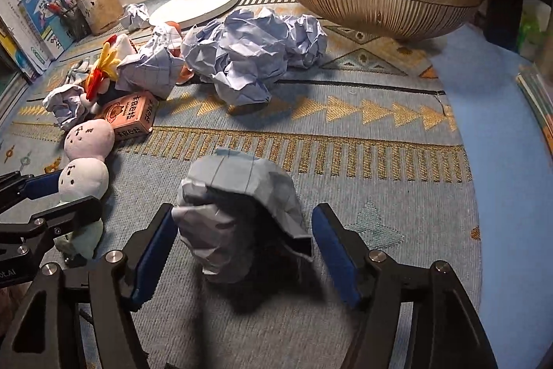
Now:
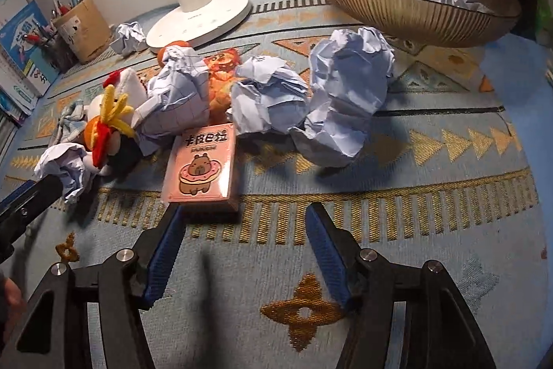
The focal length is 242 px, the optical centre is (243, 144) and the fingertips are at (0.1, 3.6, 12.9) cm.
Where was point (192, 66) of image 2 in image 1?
[170, 41]
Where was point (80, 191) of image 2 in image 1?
[74, 120]
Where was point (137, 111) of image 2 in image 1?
[122, 62]
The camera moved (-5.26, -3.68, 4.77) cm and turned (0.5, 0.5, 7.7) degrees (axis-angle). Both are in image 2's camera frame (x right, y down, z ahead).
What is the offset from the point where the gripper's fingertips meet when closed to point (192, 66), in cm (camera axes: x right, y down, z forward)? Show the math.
Same point in image 1: (170, 41)
Lens distortion: too large to triangulate
Depth ≈ 18.4 cm
Right of the camera ≈ -4.1 cm
Down from the camera ≈ -6.3 cm
From the fingertips = (right, down, depth) − fingertips = (-4.1, -6.3, 18.4) − (0.1, 3.6, 12.9) = (-4.2, -9.9, 5.5) cm
Between the fingers? no
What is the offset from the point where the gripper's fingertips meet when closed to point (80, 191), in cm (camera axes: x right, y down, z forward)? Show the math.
Same point in image 1: (74, 120)
Lens distortion: too large to triangulate
Depth ≈ 16.1 cm
Right of the camera ≈ -13.1 cm
Down from the camera ≈ 3.7 cm
From the fingertips = (right, down, depth) − fingertips = (-13.1, 3.7, 16.1) − (0.1, 3.6, 12.9) = (-13.2, 0.1, 3.2) cm
Between the fingers? no
